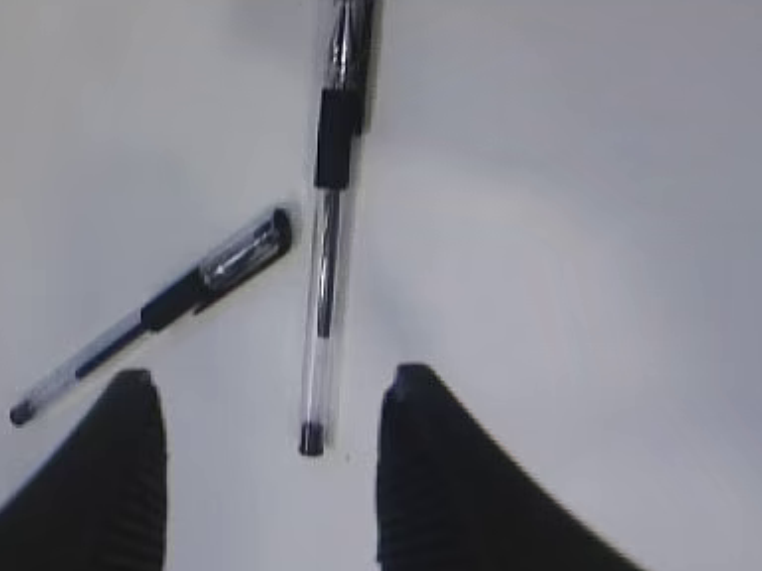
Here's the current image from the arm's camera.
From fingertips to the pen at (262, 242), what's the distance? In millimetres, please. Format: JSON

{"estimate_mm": 182}

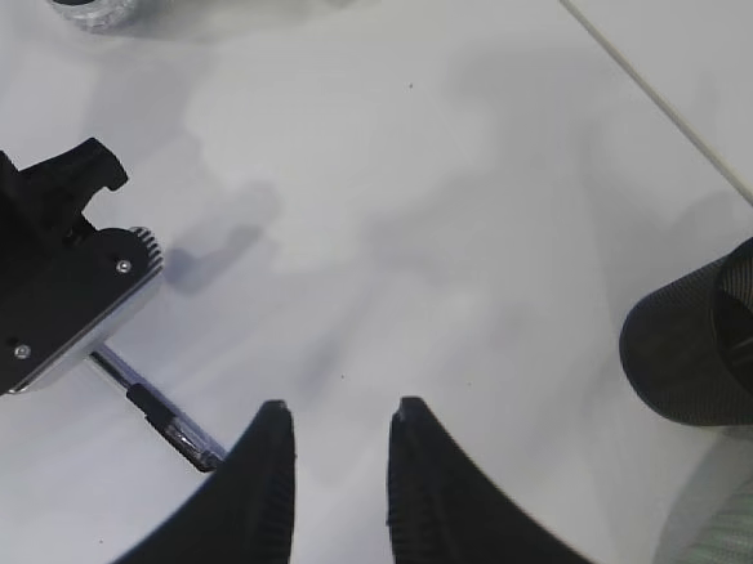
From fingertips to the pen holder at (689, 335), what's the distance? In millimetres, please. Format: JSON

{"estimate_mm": 224}

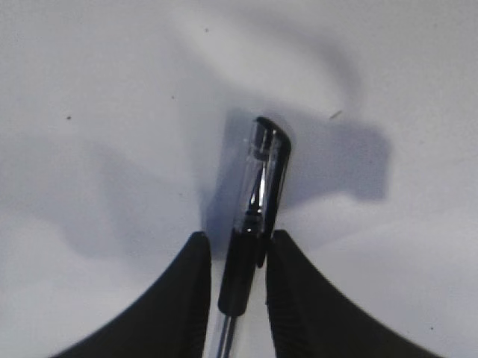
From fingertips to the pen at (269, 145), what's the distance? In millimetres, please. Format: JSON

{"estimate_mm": 36}

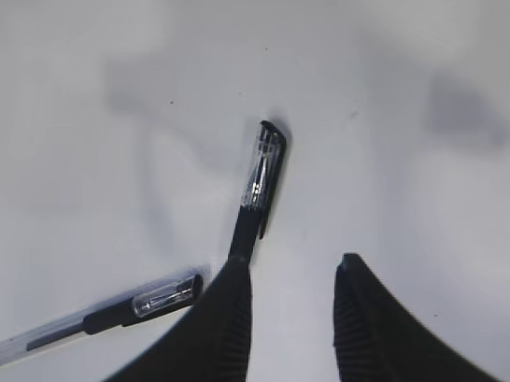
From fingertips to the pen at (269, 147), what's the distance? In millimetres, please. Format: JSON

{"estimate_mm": 78}

